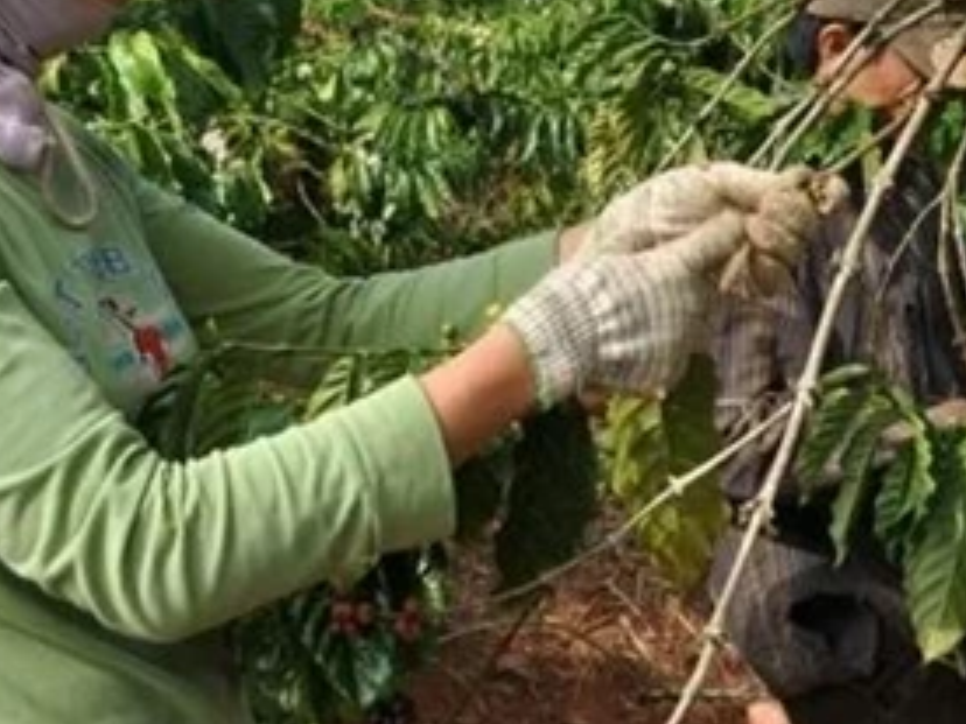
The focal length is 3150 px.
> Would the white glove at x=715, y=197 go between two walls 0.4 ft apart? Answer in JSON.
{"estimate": true}
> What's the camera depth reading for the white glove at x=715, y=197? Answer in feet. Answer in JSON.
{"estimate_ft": 8.3}
